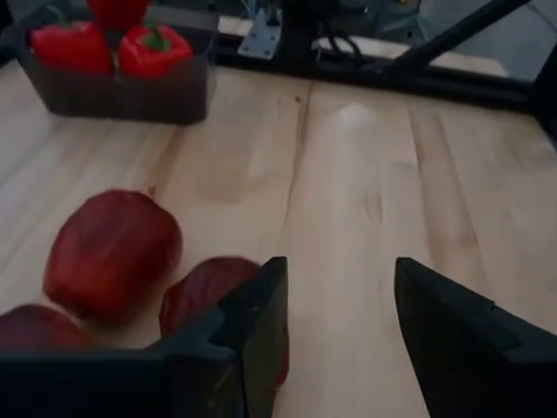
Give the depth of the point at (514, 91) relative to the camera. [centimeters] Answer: Looks like 54.1 centimeters.
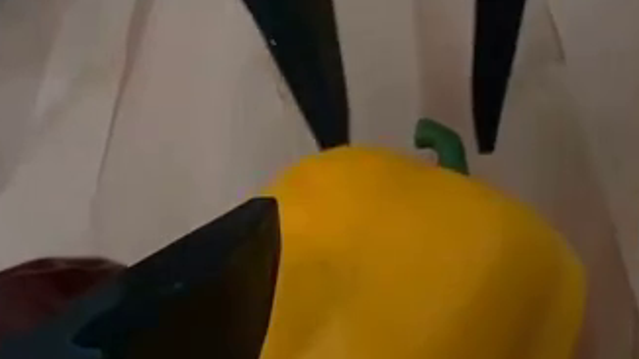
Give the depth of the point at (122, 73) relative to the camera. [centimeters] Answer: Looks like 29.3 centimeters.
